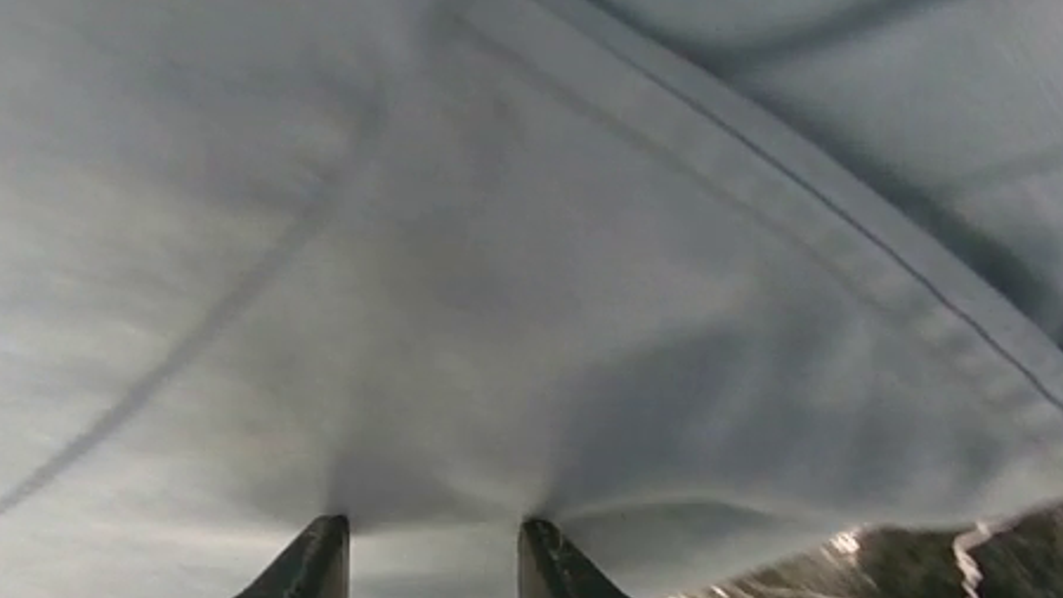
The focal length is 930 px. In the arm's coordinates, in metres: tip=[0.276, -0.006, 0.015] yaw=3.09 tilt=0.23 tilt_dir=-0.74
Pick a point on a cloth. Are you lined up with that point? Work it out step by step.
Cloth: pixel (161, 202)
Spot straight below the gripper: (435, 519)
Offset right in the picture ≈ -0.034 m
Offset up in the picture ≈ 0.057 m
Picture right, in the arm's axes = (cos(yaw), sin(yaw)) = (cos(3.09), sin(3.09)) = (-0.999, 0.052)
Picture up, in the arm's axes = (-sin(yaw), cos(yaw)) = (-0.052, -0.999)
Move = offset right · picture right + offset up · picture up = -0.034 · (-0.999, 0.052) + 0.057 · (-0.052, -0.999) = (0.031, -0.059) m
New position = tip + move = (0.276, -0.006) + (0.031, -0.059) = (0.307, -0.065) m
Distance to move = √(0.031² + (-0.059)²) = 0.067 m
Lined up (within 0.02 m)? 0.067 ≥ 0.02, so no
